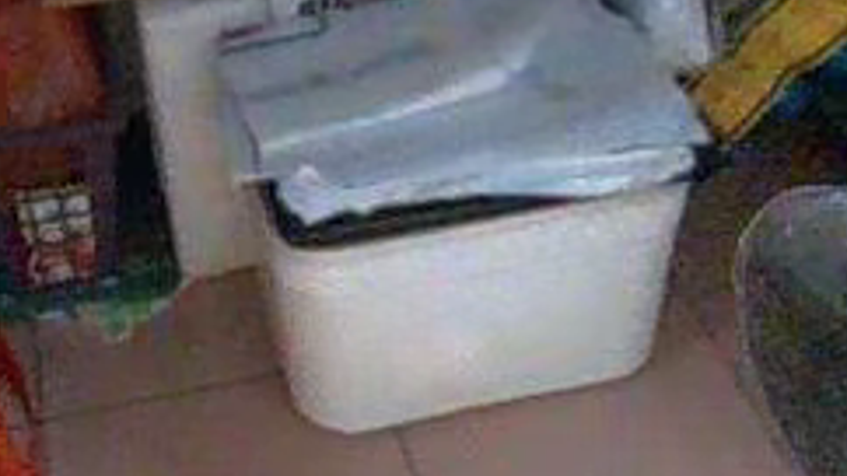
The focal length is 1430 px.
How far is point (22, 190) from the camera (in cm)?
121.9
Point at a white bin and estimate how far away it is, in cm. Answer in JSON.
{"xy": [414, 327], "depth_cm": 106.1}
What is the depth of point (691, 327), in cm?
119.7
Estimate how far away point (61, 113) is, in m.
1.210
